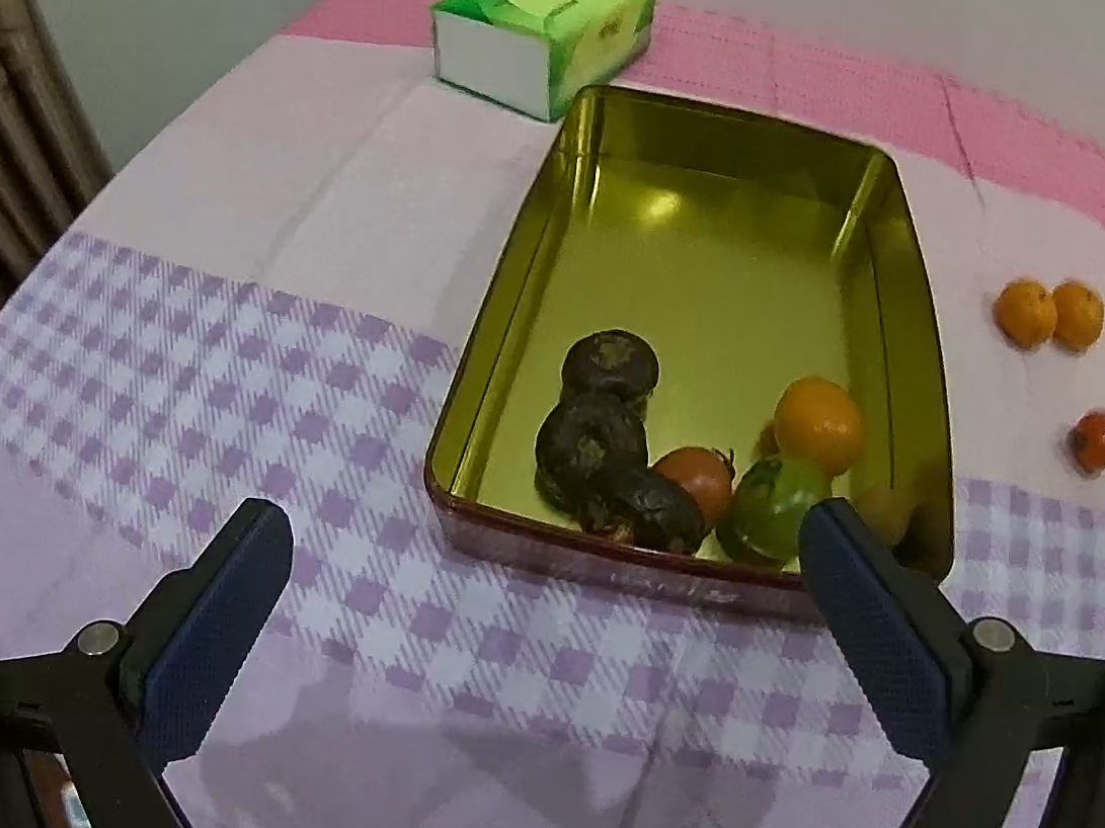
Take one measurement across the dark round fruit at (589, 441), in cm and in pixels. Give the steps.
Real size ~ 4.2 cm
Edge pixels: (537, 479), (633, 411)
Size in the image = sqrt((633 - 537)**2 + (479 - 411)**2) = 118 px
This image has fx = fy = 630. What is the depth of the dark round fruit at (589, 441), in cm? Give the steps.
Depth = focal length * real size / size in the image = 630 * 4.2 / 118 = 22.4 cm
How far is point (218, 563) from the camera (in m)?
0.080
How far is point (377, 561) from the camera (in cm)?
21.1
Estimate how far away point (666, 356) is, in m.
0.267
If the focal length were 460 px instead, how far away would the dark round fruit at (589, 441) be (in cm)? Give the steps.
Depth = focal length * real size / size in the image = 460 * 4.2 / 118 = 16.4 cm
